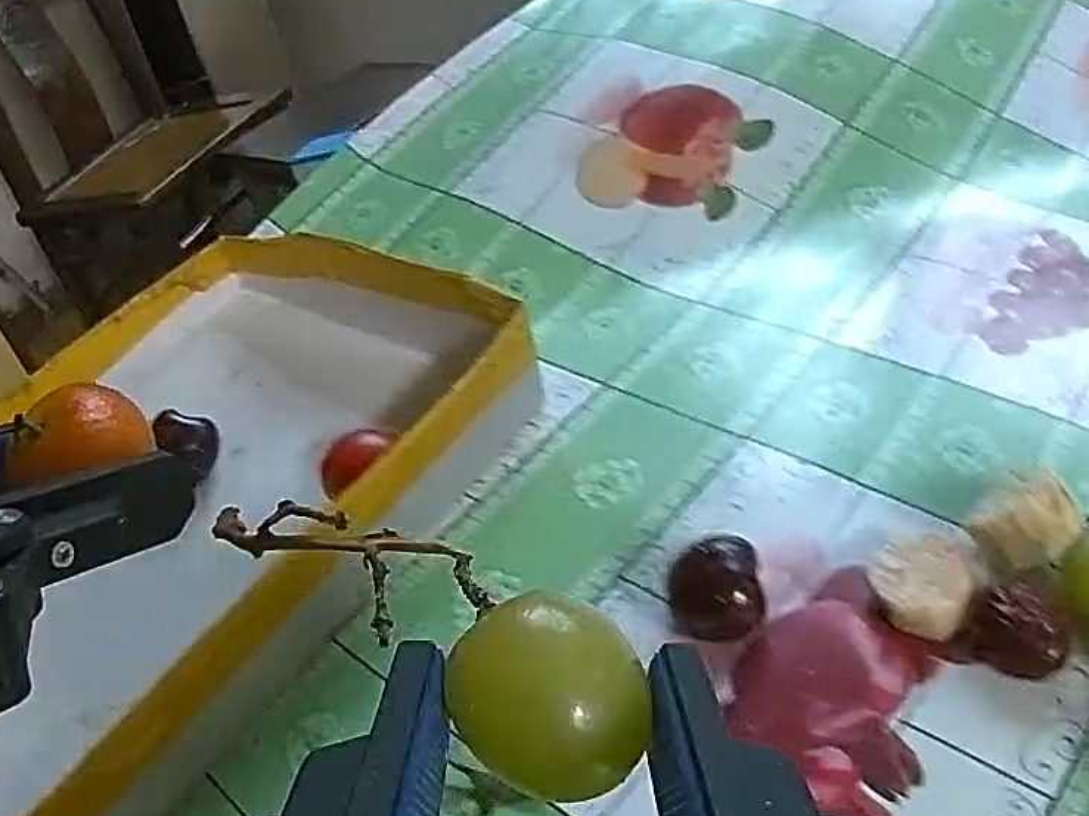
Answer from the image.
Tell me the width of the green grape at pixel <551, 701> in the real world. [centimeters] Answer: About 2.4 cm
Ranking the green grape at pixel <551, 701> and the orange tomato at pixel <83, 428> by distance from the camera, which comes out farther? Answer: The orange tomato
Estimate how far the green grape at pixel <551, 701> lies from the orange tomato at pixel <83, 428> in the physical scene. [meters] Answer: About 0.121 m
